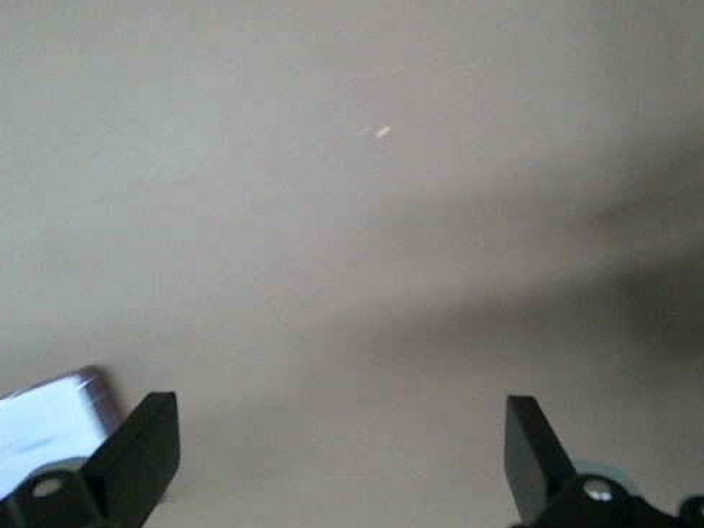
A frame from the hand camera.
How far off is the small pale phone from the hand's fingertips? -> 0.22 m
